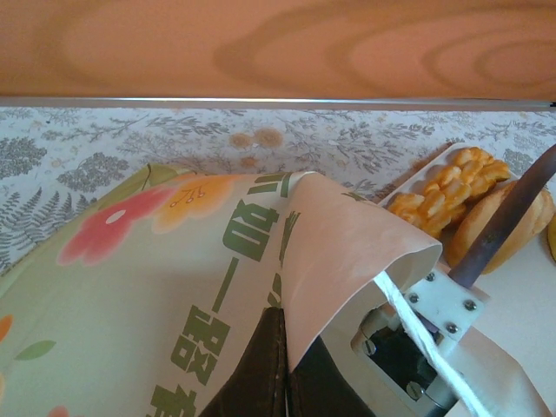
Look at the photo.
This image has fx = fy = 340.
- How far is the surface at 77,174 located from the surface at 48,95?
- roughly 6.6 inches
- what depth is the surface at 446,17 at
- 19.5 inches from the camera.
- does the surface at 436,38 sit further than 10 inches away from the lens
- yes
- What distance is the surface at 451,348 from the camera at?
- Around 4.7 inches.
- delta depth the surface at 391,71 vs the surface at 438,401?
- About 17.4 inches further away.
